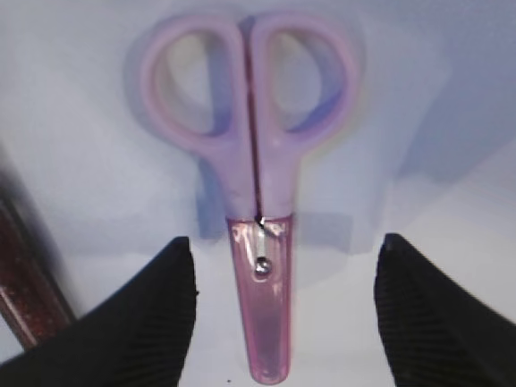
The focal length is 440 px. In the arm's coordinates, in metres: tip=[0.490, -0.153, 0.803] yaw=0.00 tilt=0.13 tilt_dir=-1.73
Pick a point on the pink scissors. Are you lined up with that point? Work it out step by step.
Pink scissors: pixel (258, 227)
Where the gripper would land: (283, 233)
Offset right in the image ≈ -0.007 m
Offset up in the image ≈ 0.002 m
Image right, in the arm's axes = (cos(yaw), sin(yaw)) = (cos(0.00), sin(0.00)) = (1.000, 0.000)
Image up, in the arm's axes = (-sin(yaw), cos(yaw)) = (0.000, 1.000)
Move = offset right × image right + offset up × image up = -0.007 × (1.000, 0.000) + 0.002 × (0.000, 1.000) = (-0.007, 0.002) m
Target = tip + move = (0.490, -0.153) + (-0.007, 0.002) = (0.483, -0.151) m
Distance to move = √((-0.007)² + 0.002²) = 0.007 m
Lined up (within 0.02 m)? 0.007 < 0.02, so yes
